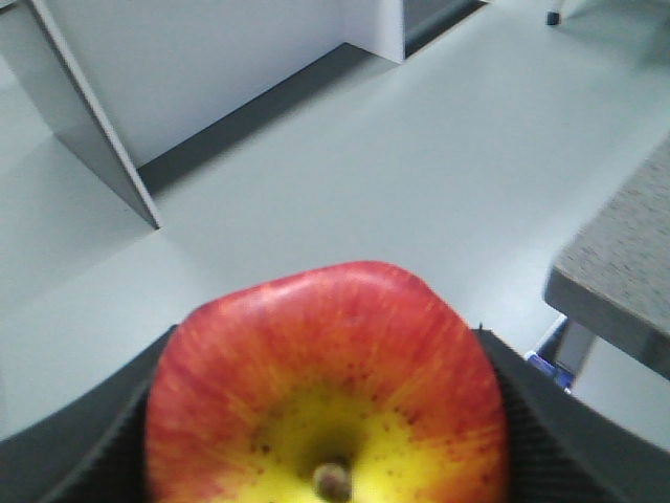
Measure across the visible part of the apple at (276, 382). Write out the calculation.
Actual size: about 5.7 cm
Opposite edges: (153, 382), (496, 382)
Apparent size = 496 - 153 = 343 px
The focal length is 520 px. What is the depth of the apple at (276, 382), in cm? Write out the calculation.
Distance from the camera = focal length * actual size / apparent size = 520 * 5.7 / 343 = 8.6 cm
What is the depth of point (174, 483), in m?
0.079
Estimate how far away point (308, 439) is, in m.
0.083
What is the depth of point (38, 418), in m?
1.233
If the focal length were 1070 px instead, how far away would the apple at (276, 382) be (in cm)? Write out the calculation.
Distance from the camera = focal length * actual size / apparent size = 1070 * 5.7 / 343 = 17.8 cm
